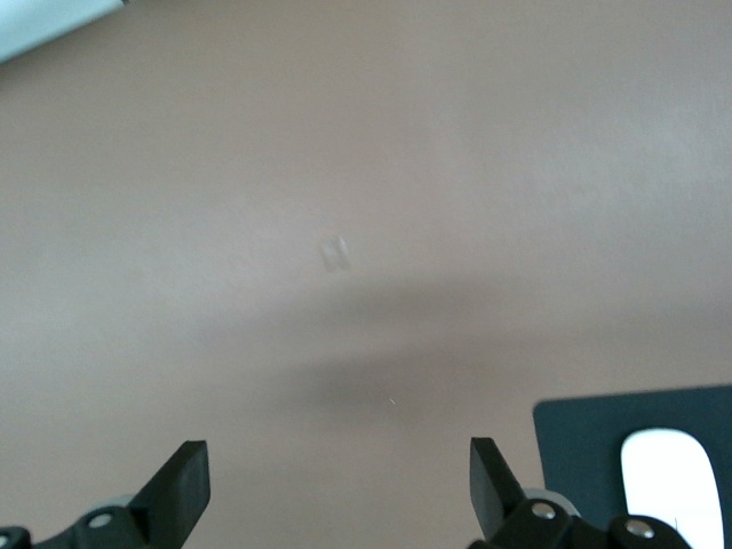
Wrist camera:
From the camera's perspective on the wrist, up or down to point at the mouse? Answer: down
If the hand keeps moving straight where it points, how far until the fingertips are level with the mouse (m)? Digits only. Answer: 0.150
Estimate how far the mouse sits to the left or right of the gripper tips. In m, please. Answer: right 0.230
